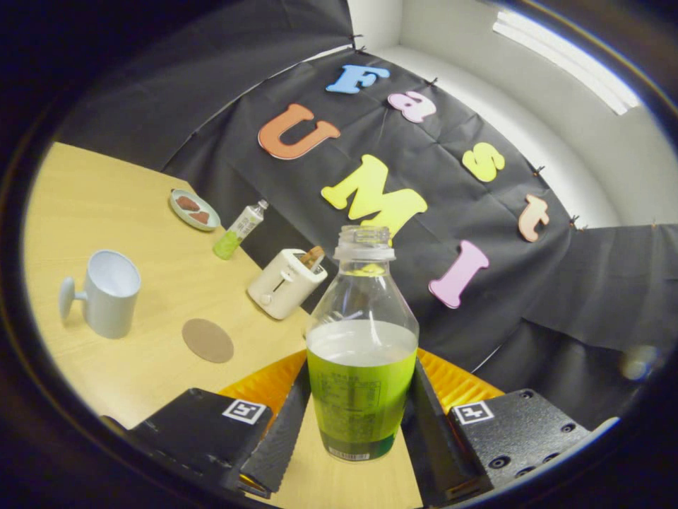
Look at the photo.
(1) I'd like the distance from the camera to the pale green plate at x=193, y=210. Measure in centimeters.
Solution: roughly 67.8 centimeters
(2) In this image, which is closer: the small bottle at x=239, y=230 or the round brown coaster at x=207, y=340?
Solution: the round brown coaster
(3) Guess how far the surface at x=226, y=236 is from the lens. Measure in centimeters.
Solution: roughly 61.9 centimeters
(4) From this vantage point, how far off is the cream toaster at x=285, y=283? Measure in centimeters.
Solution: roughly 55.1 centimeters
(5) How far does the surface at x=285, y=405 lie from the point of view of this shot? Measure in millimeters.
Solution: roughly 79 millimeters
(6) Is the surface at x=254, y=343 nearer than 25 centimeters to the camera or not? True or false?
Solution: false
